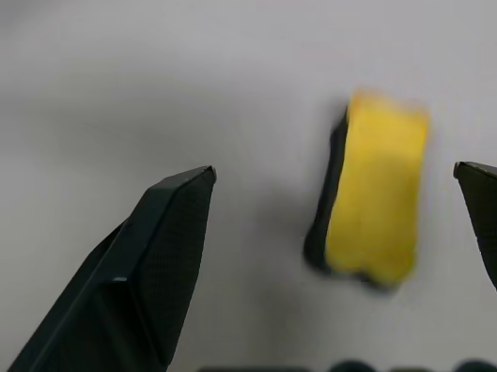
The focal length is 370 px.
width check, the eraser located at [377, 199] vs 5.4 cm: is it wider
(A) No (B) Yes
(A) No

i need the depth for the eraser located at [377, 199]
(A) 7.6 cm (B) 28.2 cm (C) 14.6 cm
(C) 14.6 cm

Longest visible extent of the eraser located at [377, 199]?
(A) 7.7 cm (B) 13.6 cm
(A) 7.7 cm

